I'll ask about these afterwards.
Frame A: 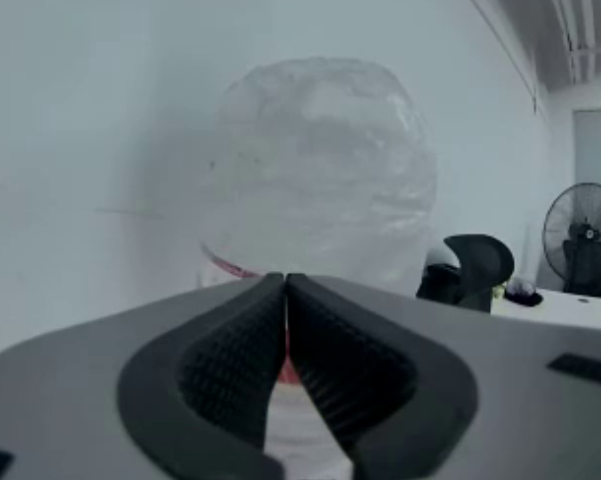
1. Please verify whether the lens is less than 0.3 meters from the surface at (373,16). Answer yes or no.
no
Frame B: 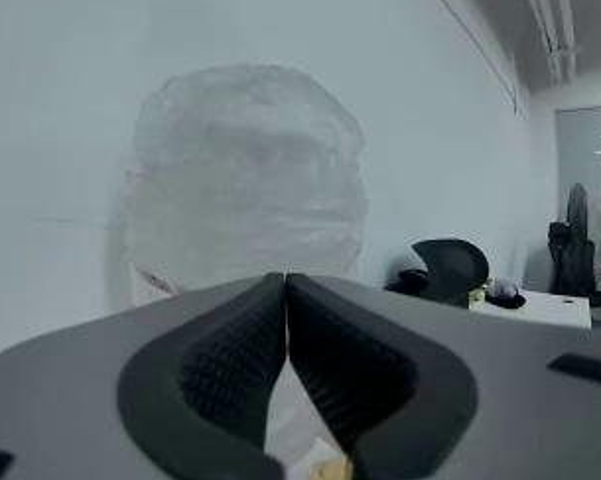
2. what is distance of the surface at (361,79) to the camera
0.625 meters
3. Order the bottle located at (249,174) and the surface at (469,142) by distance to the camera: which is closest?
the bottle located at (249,174)
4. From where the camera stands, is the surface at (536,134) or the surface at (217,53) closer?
the surface at (217,53)
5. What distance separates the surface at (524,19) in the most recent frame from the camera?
1.861 meters
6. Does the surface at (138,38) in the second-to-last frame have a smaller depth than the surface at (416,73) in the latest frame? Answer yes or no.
yes
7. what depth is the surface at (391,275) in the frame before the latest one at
0.265 meters
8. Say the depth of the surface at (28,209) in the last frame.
0.289 meters
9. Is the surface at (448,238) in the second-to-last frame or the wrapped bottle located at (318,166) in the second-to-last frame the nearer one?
the wrapped bottle located at (318,166) in the second-to-last frame
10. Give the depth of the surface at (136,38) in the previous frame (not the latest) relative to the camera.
0.280 meters
